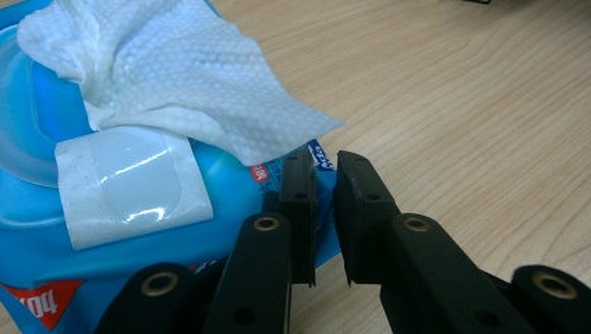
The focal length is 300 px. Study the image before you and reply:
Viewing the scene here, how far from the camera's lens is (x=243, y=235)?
2.68 inches

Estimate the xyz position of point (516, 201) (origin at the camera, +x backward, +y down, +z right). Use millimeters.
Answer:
(-157, 18, 116)

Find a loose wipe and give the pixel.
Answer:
[174,77]

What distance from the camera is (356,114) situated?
0.629 ft

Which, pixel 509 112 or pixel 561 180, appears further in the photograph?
pixel 509 112

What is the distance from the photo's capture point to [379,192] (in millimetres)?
81

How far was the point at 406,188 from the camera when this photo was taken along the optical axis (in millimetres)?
164

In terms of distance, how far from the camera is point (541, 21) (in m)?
0.230

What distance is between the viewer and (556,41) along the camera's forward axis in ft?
0.717

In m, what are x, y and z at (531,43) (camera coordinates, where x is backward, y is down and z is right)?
(-0.218, -0.090, 0.171)

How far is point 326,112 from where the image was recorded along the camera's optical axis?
19.4 centimetres

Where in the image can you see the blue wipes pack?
[42, 228]

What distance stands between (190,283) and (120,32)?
170 mm

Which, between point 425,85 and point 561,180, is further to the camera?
point 425,85

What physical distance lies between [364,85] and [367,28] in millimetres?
62

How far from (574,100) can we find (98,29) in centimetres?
29.2

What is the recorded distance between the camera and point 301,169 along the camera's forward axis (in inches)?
3.78

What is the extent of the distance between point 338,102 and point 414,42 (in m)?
0.084

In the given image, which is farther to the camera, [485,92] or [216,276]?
[485,92]
